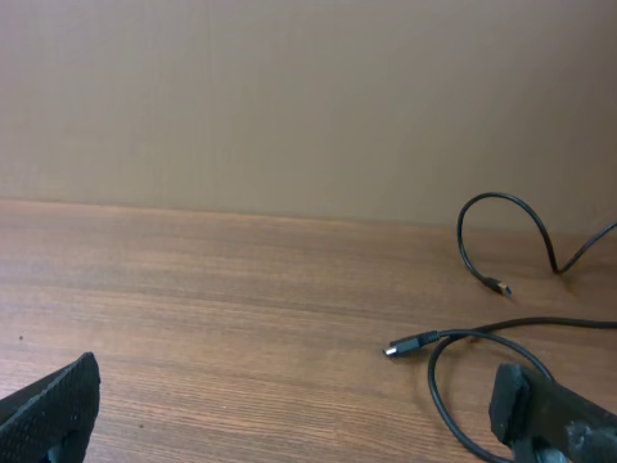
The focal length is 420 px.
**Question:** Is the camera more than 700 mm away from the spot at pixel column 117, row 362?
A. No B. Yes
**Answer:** A

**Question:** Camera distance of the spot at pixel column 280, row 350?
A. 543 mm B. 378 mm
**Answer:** B

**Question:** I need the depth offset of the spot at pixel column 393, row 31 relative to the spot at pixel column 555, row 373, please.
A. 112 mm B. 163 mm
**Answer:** B

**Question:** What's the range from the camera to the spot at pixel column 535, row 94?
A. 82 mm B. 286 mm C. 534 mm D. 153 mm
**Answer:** C

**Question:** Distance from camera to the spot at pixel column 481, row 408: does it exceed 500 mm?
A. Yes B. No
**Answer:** B

